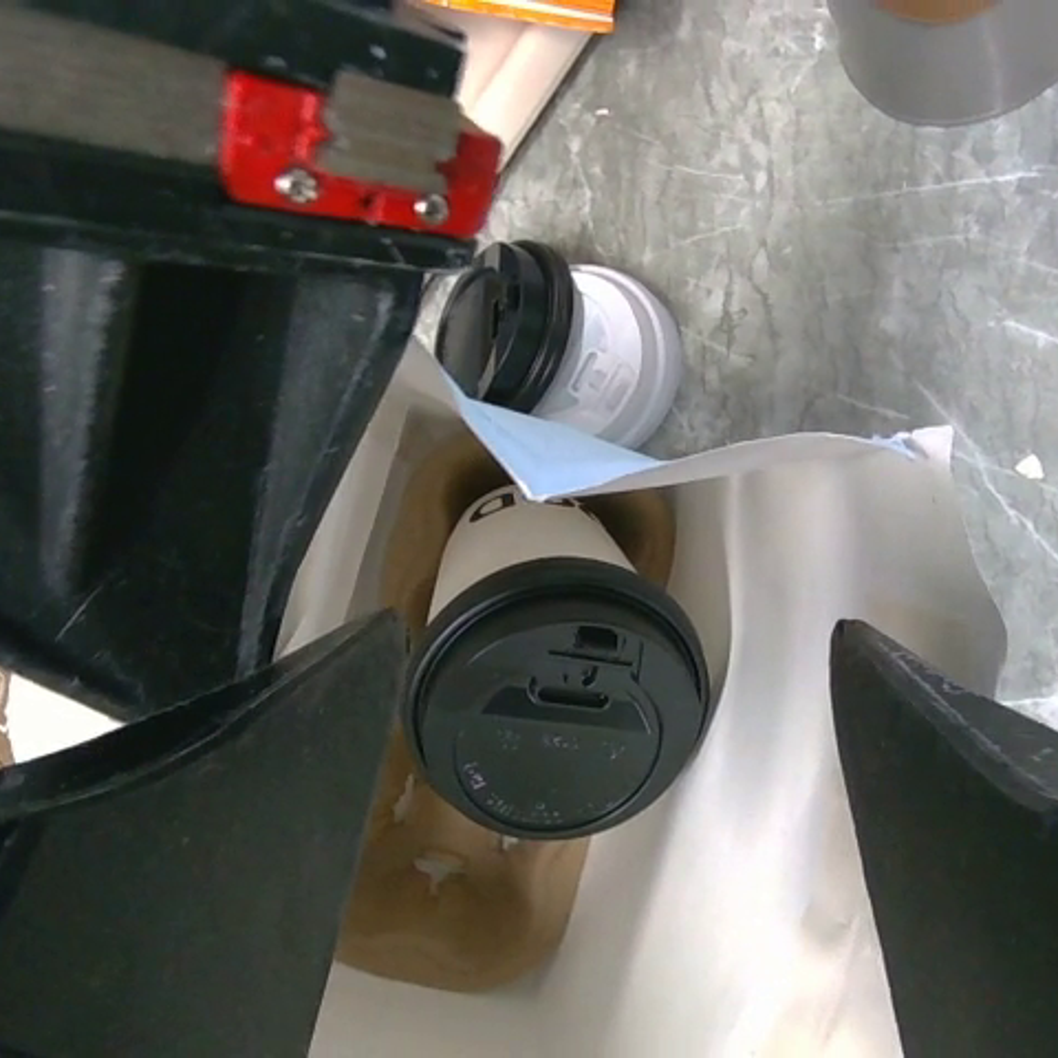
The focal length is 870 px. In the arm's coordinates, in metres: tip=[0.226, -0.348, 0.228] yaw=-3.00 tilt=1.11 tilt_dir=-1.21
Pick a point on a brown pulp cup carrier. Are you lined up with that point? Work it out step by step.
Brown pulp cup carrier: pixel (505, 904)
Going straight down, the gripper lands at: (856, 668)
Offset right in the picture ≈ -0.142 m
Offset up in the picture ≈ -0.097 m
Picture right, in the arm's axes = (cos(yaw), sin(yaw)) = (cos(-3.00), sin(-3.00)) = (-0.990, -0.141)
Picture up, in the arm's axes = (-sin(yaw), cos(yaw)) = (0.141, -0.990)
Move = offset right × picture right + offset up × picture up = -0.142 × (-0.990, -0.141) + (-0.097) × (0.141, -0.990) = (0.127, 0.116) m
Target = tip + move = (0.226, -0.348) + (0.127, 0.116) = (0.353, -0.232) m
Distance to move = √(0.127² + 0.116²) = 0.172 m
Lined up (within 0.02 m)? 0.172 ≥ 0.02, so no
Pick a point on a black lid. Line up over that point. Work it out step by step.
Black lid: pixel (505, 325)
Going straight down, the gripper lands at: (856, 668)
Offset right in the picture ≈ -0.134 m
Offset up in the picture ≈ 0.145 m
Picture right, in the arm's axes = (cos(yaw), sin(yaw)) = (cos(-3.00), sin(-3.00)) = (-0.990, -0.141)
Picture up, in the arm's axes = (-sin(yaw), cos(yaw)) = (0.141, -0.990)
Move = offset right × picture right + offset up × picture up = -0.134 × (-0.990, -0.141) + 0.145 × (0.141, -0.990) = (0.153, -0.125) m
Target = tip + move = (0.226, -0.348) + (0.153, -0.125) = (0.379, -0.473) m
Distance to move = √(0.153² + (-0.125)²) = 0.198 m
Lined up to begin with (within 0.02 m)? 0.198 ≥ 0.02, so no
